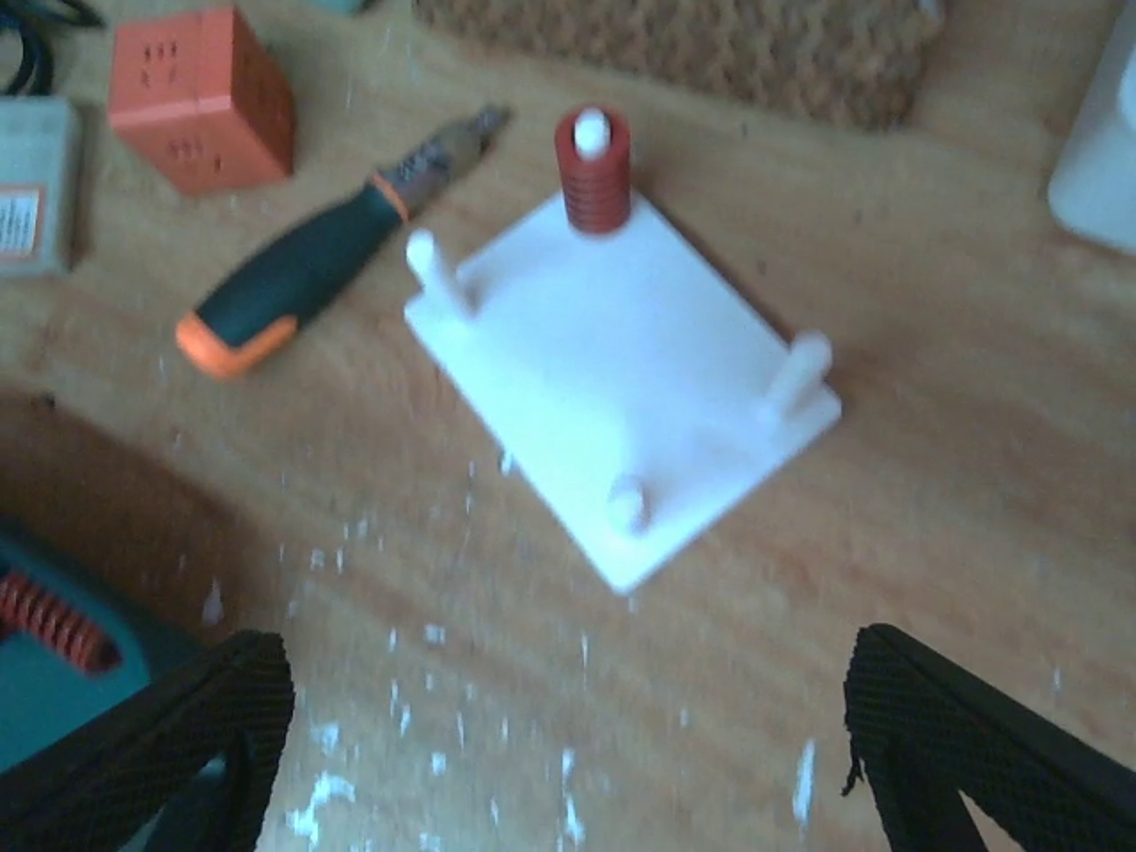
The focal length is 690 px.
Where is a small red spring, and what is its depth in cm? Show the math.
Location: (593, 176)
Edges: (559, 171), (628, 169)
Apparent size = sqrt((628 - 559)^2 + (171 - 169)^2) = 69 px
Physical size ≈ 2.8 cm
Depth = focal length * physical size / apparent size = 690 * 2.8 / 69 = 28.0 cm
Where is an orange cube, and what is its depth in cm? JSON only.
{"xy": [199, 102], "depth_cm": 30.3}
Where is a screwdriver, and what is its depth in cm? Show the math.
Location: (281, 288)
Edges: (197, 364), (471, 117)
Apparent size = sqrt((471 - 197)^2 + (364 - 117)^2) = 369 px
Physical size ≈ 17.4 cm
Depth = focal length * physical size / apparent size = 690 * 17.4 / 369 = 32.5 cm
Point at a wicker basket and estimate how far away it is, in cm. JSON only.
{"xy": [829, 61], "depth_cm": 29.0}
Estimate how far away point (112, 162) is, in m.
0.373
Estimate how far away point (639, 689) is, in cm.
27.5
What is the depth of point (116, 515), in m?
0.315
